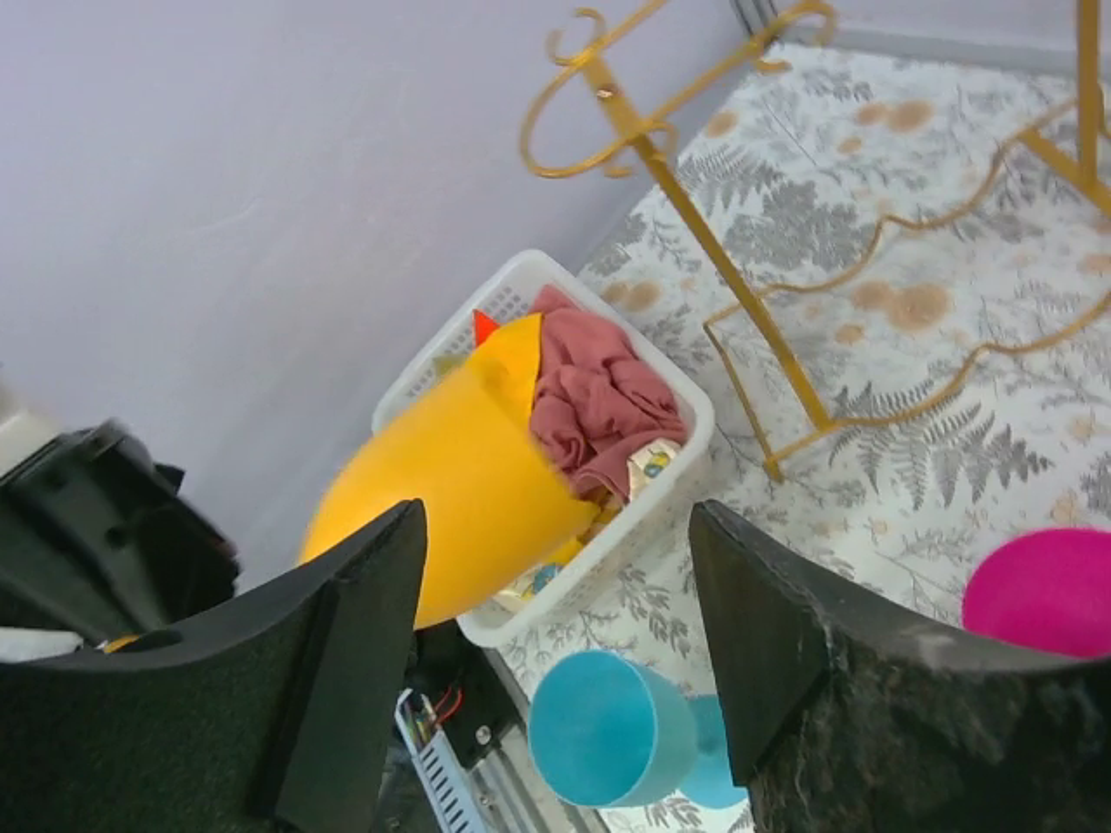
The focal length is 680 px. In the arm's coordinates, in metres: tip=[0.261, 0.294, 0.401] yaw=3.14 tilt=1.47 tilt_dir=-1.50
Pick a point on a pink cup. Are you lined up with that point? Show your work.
Pink cup: pixel (1038, 594)
Spot straight below the gripper: (929, 732)
Error right in the picture ≈ 0.082 m
Error up in the picture ≈ 0.043 m
Picture right, in the arm's axes = (cos(yaw), sin(yaw)) = (cos(3.14), sin(3.14)) = (-1.000, 0.002)
Picture up, in the arm's axes = (-sin(yaw), cos(yaw)) = (-0.002, -1.000)
Move = error right × picture right + error up × picture up = 0.082 × (-1.000, 0.002) + 0.043 × (-0.002, -1.000) = (-0.082, -0.043) m
Target = tip + move = (0.261, 0.294) + (-0.082, -0.043) = (0.179, 0.251) m
Length of the move = √((-0.082)² + (-0.043)²) = 0.093 m
Lined up (within 0.02 m)? 0.093 ≥ 0.02, so no
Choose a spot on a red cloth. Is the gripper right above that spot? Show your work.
Red cloth: pixel (603, 403)
Spot straight below the gripper: (929, 732)
Error right in the picture ≈ -0.157 m
Error up in the picture ≈ 0.246 m
Picture right, in the arm's axes = (cos(yaw), sin(yaw)) = (cos(3.14), sin(3.14)) = (-1.000, 0.002)
Picture up, in the arm's axes = (-sin(yaw), cos(yaw)) = (-0.002, -1.000)
Move = error right × picture right + error up × picture up = -0.157 × (-1.000, 0.002) + 0.246 × (-0.002, -1.000) = (0.157, -0.246) m
Target = tip + move = (0.261, 0.294) + (0.157, -0.246) = (0.418, 0.048) m
Length of the move = √(0.157² + (-0.246)²) = 0.292 m
Lined up (within 0.02 m)? 0.292 ≥ 0.02, so no
